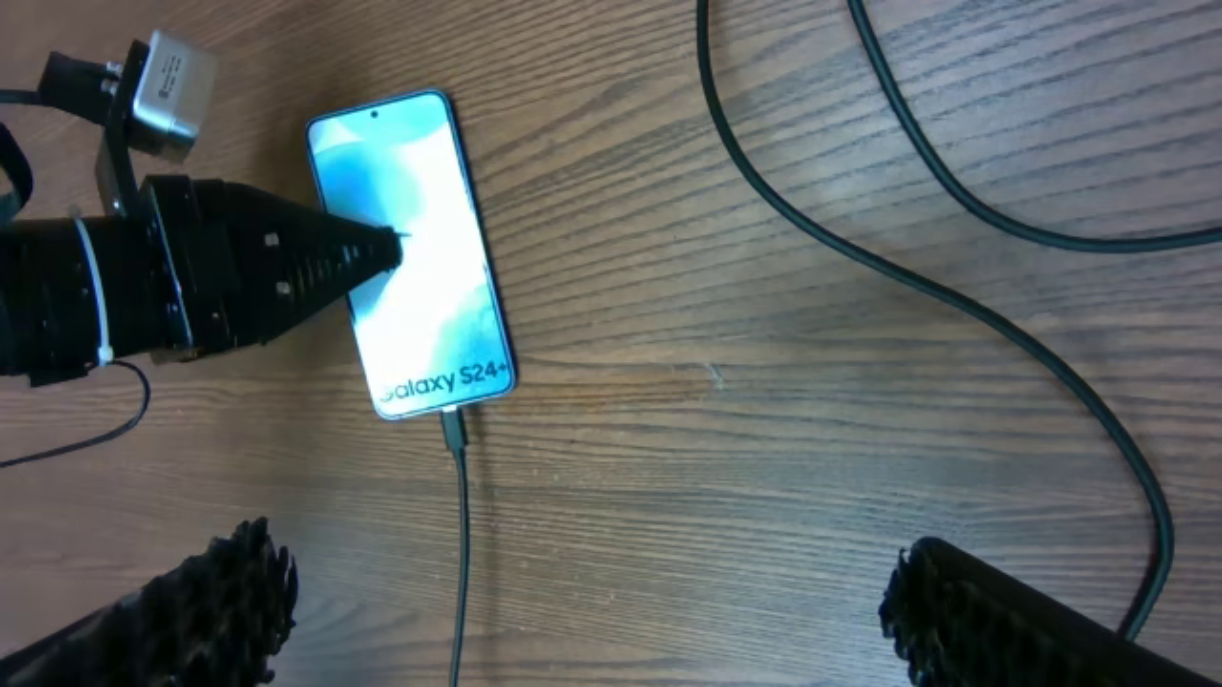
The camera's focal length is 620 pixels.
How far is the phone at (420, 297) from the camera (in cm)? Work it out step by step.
Real span: about 16.4 cm
Edge pixels: (373, 103), (448, 407)
Apparent span = sqrt((448 - 373)^2 + (407 - 103)^2) = 313 px
Distance = focal length * real span / apparent span = 620 * 16.4 / 313 = 32.5 cm
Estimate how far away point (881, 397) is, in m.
0.254
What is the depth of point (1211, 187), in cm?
19.9
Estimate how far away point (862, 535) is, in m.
0.267
